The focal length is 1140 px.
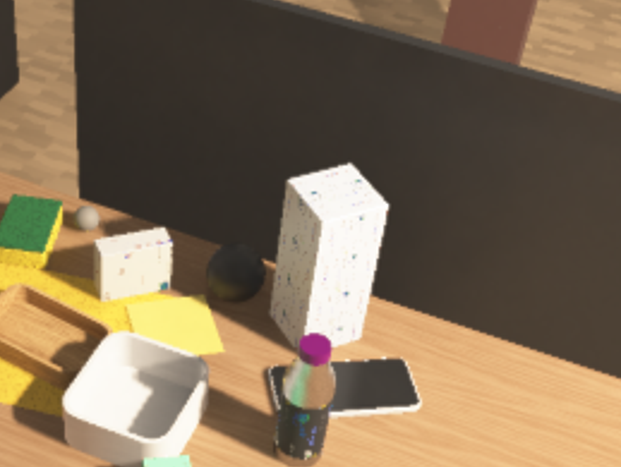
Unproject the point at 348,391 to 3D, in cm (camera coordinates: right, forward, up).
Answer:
(4.0, 119.9, -16.6)

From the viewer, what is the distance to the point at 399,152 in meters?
1.550

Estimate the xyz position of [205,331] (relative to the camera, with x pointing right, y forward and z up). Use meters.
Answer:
(-0.116, 1.250, -0.108)

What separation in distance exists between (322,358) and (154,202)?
0.781 metres

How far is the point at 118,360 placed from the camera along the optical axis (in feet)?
3.892

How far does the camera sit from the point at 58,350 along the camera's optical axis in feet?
3.938

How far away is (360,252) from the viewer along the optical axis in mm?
1179

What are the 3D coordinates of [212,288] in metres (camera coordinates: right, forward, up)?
(-0.110, 1.272, -0.061)

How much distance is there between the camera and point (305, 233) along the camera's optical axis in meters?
1.159

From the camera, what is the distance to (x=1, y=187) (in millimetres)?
1405

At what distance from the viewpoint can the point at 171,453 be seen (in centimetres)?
108.7

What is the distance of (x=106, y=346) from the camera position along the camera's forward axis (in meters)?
1.156

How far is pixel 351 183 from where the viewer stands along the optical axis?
117.4 cm
